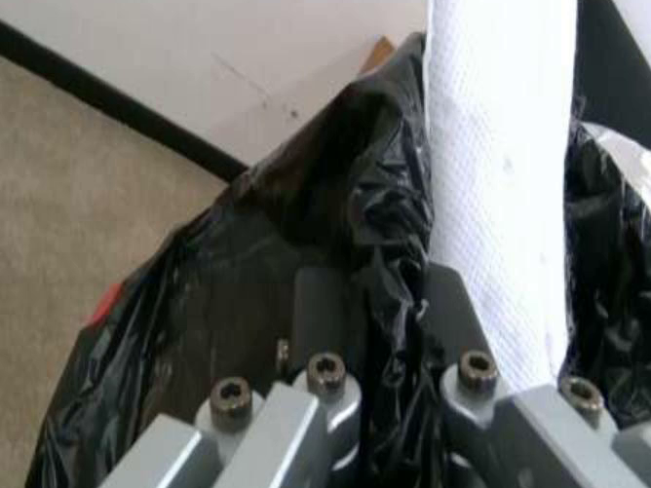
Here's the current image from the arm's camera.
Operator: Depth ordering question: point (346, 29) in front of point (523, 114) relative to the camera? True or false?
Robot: False
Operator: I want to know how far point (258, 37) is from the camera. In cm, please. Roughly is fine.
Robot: Approx. 103cm
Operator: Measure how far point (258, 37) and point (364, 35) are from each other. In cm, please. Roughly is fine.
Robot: Approx. 25cm
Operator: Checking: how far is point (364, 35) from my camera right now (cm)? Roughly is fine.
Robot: Approx. 110cm
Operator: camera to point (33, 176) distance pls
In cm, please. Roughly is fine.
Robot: Approx. 73cm
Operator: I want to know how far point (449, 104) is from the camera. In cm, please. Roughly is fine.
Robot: Approx. 16cm
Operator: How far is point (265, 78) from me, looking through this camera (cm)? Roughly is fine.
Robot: Approx. 108cm
